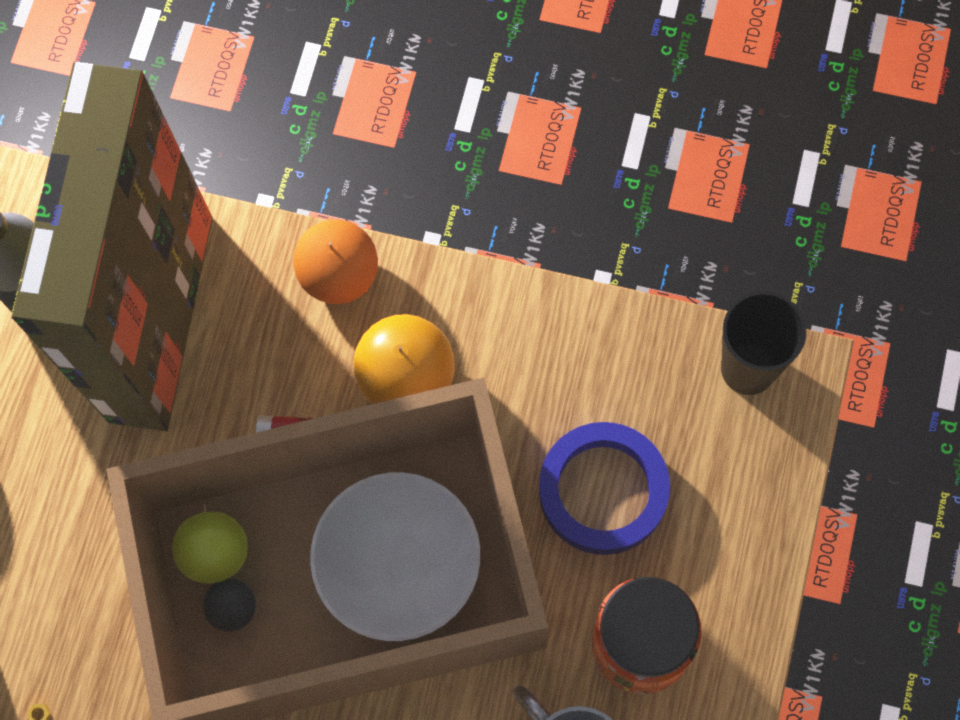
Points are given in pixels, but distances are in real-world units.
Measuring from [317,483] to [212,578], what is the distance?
0.415ft

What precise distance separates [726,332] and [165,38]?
3.996ft

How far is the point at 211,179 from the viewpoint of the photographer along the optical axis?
2243mm

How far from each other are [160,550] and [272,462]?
0.125 meters

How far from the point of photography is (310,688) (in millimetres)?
1269

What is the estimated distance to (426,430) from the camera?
138.6 centimetres

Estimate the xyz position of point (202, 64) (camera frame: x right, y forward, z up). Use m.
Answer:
(-0.374, 2.293, 0.398)

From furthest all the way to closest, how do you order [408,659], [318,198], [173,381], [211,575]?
[318,198], [173,381], [211,575], [408,659]

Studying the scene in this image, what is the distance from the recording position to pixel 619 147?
7.348 ft

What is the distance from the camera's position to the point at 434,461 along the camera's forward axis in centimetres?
142.6

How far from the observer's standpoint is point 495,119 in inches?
88.85

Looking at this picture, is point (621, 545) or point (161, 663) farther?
point (621, 545)

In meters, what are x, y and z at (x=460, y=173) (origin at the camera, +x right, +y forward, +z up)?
(-0.026, 2.235, 0.245)

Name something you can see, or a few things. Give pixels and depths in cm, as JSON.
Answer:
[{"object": "bowl", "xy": [395, 556], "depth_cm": 139.9}]

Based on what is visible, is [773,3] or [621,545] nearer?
[621,545]

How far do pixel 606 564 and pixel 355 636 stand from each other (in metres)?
0.214

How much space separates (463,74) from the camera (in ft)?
7.472

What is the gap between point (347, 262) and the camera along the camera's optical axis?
141.6 centimetres
